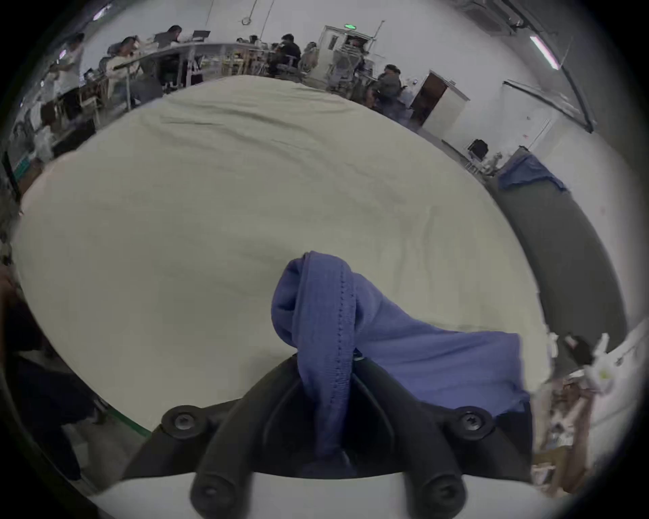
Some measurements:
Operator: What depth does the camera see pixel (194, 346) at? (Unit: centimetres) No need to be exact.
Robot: From the viewpoint of this photo, pixel (194, 346) is 14 cm away.
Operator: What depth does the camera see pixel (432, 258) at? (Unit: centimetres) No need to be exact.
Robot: From the viewpoint of this photo, pixel (432, 258) is 31 cm away.
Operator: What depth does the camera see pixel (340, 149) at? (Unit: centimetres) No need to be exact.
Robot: From the viewpoint of this photo, pixel (340, 149) is 41 cm away.
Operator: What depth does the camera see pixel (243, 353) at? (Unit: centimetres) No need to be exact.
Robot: From the viewpoint of this photo, pixel (243, 353) is 15 cm away.
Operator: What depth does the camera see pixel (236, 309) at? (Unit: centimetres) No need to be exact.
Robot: From the viewpoint of this photo, pixel (236, 309) is 17 cm away.
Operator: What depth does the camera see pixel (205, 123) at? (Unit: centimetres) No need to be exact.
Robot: From the viewpoint of this photo, pixel (205, 123) is 31 cm away.
